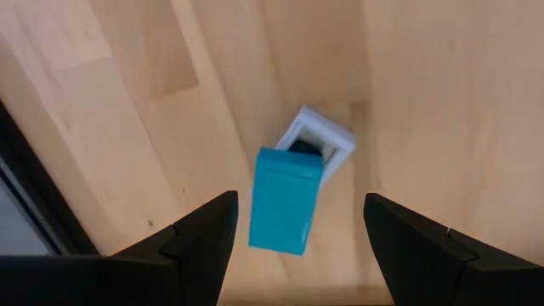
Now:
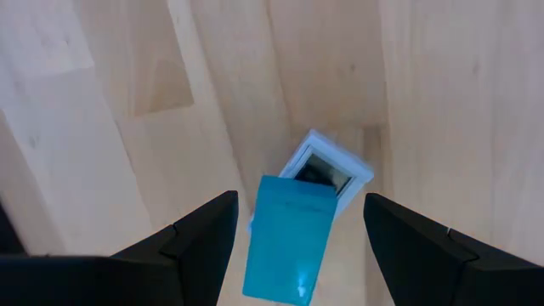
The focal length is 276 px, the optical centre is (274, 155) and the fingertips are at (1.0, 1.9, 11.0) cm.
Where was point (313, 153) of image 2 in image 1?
[303, 128]
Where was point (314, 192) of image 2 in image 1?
[305, 162]
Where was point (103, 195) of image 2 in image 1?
[129, 167]
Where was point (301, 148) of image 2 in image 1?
[293, 124]
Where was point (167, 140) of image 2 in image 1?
[179, 118]
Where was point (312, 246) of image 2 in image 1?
[304, 209]
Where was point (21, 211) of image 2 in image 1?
[63, 178]
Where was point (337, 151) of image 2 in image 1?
[324, 127]
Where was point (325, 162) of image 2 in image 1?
[315, 136]
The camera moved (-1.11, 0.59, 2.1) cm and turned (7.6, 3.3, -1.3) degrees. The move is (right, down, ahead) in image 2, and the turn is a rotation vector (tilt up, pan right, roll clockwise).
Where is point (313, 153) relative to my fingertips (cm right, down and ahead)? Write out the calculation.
Same point in image 1: (303, 128)
Lens distortion: small
Without the rotation = (303, 128) rotated by (-7.6, -3.3, 1.3) degrees = (287, 165)
Parallax in x = 287 - 313 = -26 px
Pixels from centre = 287 - 274 = 13 px
Depth = (focal length · move right - pixels from centre · move ahead) / parallax = (276 · (-1.11) - 13 · 2.1) / (-26) = (-306.36 - 27.3) / (-26) = -333.66 / (-26) = 12.8 cm
Right of the camera = (x - centre x) · depth / focal length = (313 - 274) · 12.8 / 276 = 1.8 cm
Down from the camera = (y - centre y) · depth / focal length = (153 - 155) · 12.8 / 276 = -0.1 cm
From the fingertips = (right, down, depth) - fingertips = (1.8, -0.1, 12.8) - (1.0, 1.9, 11.0) = (0.8, -2.0, 1.8) cm
Would closing now pinch that exact spot? no
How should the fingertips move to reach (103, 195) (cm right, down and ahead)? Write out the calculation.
Same point in image 1: (129, 167)
Lens distortion: small
Without the rotation = (129, 167) rotated by (-7.6, -3.3, 1.3) degrees = (105, 201)
Parallax in y = 201 - 195 = 6 px, too small to triangulate
Estimated depth ≈ 16.3 cm
Right of the camera = (x - centre x) · depth / focal length = (103 - 274) · 16.3 / 276 = -10.1 cm
Down from the camera = (y - centre y) · depth / focal length = (195 - 155) · 16.3 / 276 = 2.4 cm
From the fingertips = (right, down, depth) - fingertips = (-10.1, 2.4, 16.3) - (1.0, 1.9, 11.0) = (-11.1, 0.5, 5.3) cm
Would closing now pinch that exact spot? no
